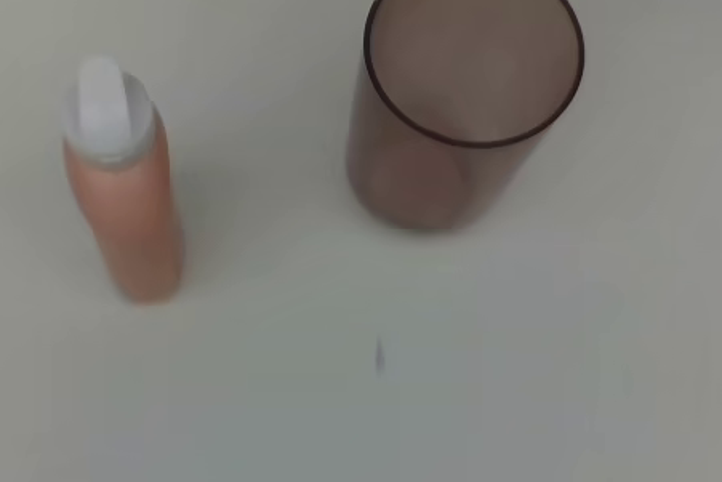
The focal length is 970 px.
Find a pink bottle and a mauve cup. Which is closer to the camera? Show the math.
Pink bottle: pixel (116, 144), depth ~ 28.9 cm
Mauve cup: pixel (473, 66), depth ~ 35.9 cm
Comparison: 28.9 < 35.9
Closer to the camera: pink bottle
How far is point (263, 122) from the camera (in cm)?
41.0
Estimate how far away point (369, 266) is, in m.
0.392
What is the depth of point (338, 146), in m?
0.407
